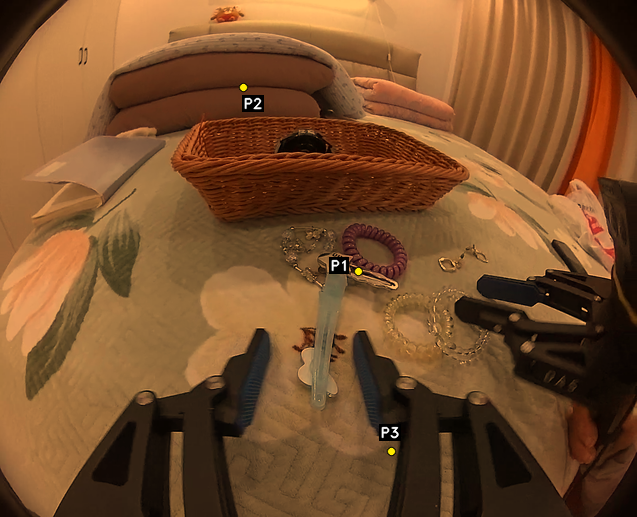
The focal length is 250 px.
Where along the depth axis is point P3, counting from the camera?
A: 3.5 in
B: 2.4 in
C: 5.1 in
A: 3.5 in
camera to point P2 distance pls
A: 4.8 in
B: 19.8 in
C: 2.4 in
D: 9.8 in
B: 19.8 in
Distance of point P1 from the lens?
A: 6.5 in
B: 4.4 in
A: 6.5 in
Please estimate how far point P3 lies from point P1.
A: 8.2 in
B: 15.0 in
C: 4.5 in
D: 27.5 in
C: 4.5 in
